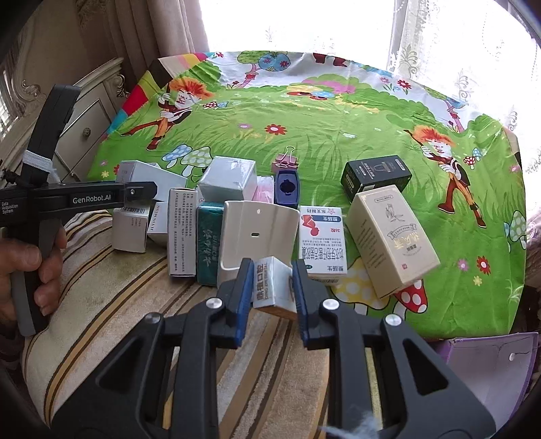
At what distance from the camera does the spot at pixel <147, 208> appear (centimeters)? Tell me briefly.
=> The spot at pixel <147, 208> sits about 18.9 cm away.
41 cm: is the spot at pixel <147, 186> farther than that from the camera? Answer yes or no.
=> no
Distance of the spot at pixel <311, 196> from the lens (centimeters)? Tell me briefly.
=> About 25.0 cm.
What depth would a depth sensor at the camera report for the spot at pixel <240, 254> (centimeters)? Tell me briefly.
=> Close to 16.1 cm.
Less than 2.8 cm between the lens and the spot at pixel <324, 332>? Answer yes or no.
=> no
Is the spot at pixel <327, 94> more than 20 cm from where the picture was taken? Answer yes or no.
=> yes
